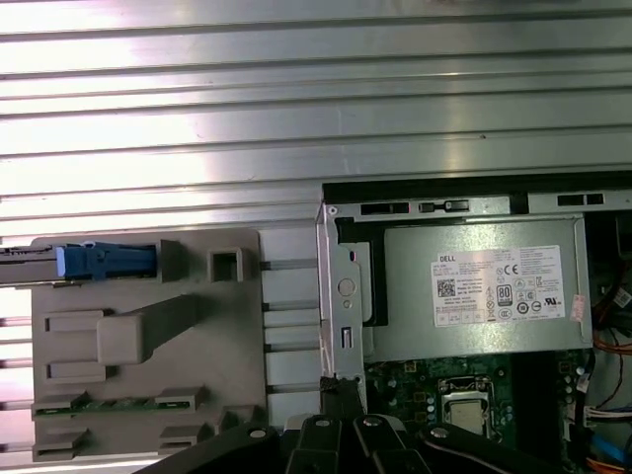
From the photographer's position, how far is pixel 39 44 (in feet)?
1.254

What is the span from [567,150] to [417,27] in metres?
0.197

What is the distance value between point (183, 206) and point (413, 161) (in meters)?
0.231

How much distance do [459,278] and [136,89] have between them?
1.149ft

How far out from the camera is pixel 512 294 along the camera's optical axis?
0.225 meters

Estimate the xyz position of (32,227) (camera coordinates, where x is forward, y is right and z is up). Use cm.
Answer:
(37.7, -27.7, 1.4)

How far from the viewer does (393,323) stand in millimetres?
222

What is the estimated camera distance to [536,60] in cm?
39.4

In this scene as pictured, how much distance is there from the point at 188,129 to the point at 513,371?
0.388m

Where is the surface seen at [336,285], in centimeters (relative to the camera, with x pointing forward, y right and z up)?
(20.8, 1.1, -2.3)

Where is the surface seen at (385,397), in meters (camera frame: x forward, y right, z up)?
(0.357, 0.064, -0.143)

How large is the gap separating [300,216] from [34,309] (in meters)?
0.269

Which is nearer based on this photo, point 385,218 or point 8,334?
point 385,218

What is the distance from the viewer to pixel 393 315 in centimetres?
22.2

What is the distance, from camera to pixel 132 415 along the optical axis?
36.4 centimetres

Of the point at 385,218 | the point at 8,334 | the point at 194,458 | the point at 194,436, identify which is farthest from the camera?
the point at 8,334

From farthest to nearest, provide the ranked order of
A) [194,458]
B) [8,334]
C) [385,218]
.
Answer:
[8,334] → [385,218] → [194,458]

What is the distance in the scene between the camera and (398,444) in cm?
10.1

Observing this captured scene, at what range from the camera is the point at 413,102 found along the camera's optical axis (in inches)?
15.35

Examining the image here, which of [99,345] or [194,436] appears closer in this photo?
[99,345]

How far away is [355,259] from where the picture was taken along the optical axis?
0.210 meters

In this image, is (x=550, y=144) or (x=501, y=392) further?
(x=550, y=144)

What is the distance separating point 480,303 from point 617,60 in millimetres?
352
